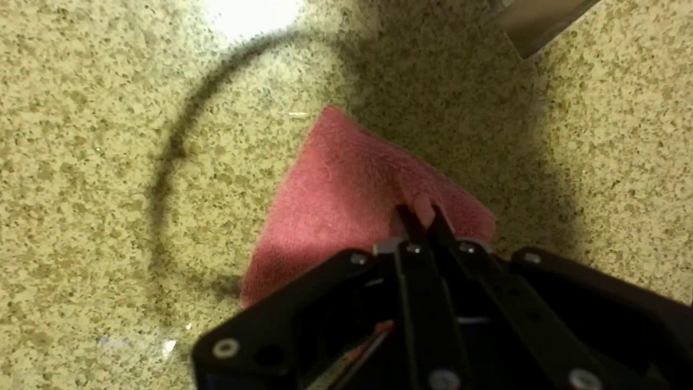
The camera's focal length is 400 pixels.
What depth does the camera see the spot at pixel (x=79, y=210) at? Report lengths in cm. Round it. Digits only.
=> 25
Measure the straight-line distance from the spot at pixel (x=161, y=329) to the spot at pixel (x=170, y=117). Report lengths in cm. Round it. Digits only.
=> 14
Out of the spot at pixel (x=651, y=267) and the spot at pixel (x=423, y=140), which one is the farther away?
=> spot at pixel (x=651, y=267)
Which one is less deep in the scene, the spot at pixel (x=655, y=265) or the spot at pixel (x=170, y=117)?
=> spot at pixel (x=170, y=117)
